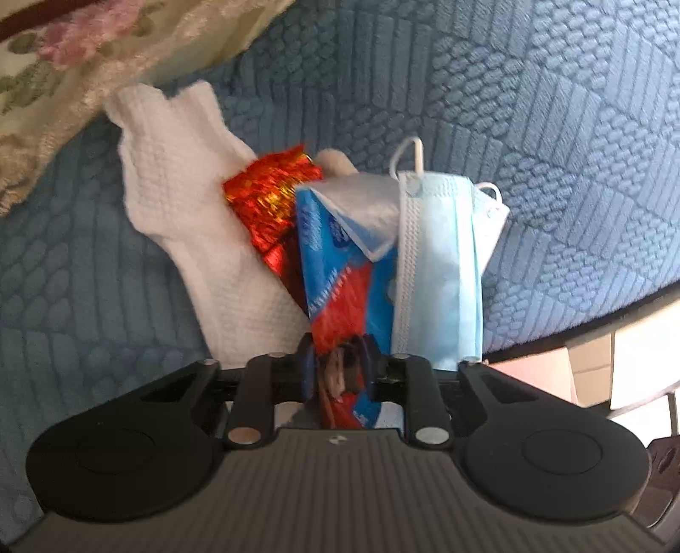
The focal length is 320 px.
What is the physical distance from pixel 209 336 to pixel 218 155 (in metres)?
0.09

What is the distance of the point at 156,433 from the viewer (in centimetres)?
5.4

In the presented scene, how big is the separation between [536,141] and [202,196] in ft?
0.68

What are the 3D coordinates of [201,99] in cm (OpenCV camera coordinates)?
(-7.6, -9.1, 14.4)

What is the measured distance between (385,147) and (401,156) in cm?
1.3

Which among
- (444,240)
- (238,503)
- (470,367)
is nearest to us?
(238,503)

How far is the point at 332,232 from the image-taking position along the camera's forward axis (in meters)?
0.15

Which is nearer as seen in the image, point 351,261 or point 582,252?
point 351,261

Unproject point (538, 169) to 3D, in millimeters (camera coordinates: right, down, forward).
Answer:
(140, -69, 187)

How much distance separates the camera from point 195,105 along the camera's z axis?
14.1 centimetres

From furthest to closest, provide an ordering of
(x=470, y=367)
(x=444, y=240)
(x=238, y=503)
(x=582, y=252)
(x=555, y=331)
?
(x=555, y=331) → (x=582, y=252) → (x=444, y=240) → (x=470, y=367) → (x=238, y=503)

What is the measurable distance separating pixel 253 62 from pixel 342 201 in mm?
123

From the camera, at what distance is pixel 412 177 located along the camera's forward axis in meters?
0.14

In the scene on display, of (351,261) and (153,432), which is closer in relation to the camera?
(153,432)

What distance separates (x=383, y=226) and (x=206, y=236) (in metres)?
0.08

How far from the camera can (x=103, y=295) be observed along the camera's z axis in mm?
99

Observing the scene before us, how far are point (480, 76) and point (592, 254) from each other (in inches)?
6.73

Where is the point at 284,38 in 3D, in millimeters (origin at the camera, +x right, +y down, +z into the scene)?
(-35, -145, 162)

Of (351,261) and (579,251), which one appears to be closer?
(351,261)

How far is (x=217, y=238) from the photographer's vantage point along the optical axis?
0.465 feet

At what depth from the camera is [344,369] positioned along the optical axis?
14.3 cm

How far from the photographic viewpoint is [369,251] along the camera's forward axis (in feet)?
0.53

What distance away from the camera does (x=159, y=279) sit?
11.9 centimetres
